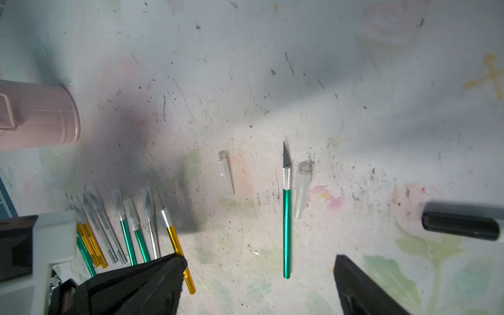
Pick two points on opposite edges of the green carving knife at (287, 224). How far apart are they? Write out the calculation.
Real span ≈ 13.4 cm
Opposite edges: (287, 147), (287, 278)
Apparent span = 278 − 147 = 131 px
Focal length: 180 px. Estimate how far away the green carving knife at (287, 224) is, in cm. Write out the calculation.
Distance from the camera = focal length × real span / apparent span = 180 × 13.4 / 131 = 18.4 cm
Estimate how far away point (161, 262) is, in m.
0.17
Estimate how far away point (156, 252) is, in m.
0.28
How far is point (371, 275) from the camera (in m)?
0.16
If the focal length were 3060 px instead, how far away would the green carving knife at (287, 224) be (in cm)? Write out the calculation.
Distance from the camera = focal length × real span / apparent span = 3060 × 13.4 / 131 = 313.0 cm
